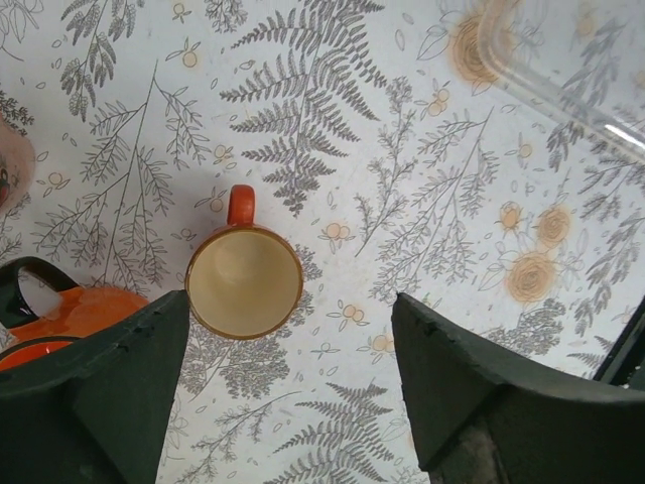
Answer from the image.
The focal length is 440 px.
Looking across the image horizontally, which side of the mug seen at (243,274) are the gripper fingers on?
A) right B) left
A
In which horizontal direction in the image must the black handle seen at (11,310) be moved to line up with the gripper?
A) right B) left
A
